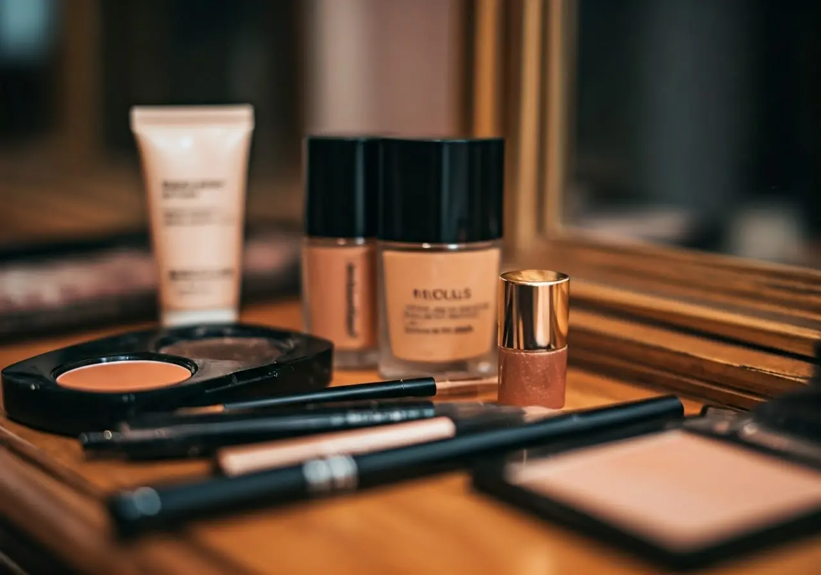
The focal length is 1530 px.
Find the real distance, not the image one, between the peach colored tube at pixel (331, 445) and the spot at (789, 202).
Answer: 18.1 cm
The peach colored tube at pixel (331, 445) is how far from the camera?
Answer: 44.2 cm
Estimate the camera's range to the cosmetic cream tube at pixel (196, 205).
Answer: 58.3 cm
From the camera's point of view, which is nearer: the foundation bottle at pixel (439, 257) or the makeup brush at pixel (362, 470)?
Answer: the makeup brush
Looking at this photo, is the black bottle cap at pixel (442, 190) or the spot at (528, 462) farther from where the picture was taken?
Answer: the black bottle cap at pixel (442, 190)
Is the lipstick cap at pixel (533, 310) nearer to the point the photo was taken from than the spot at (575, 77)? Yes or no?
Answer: yes
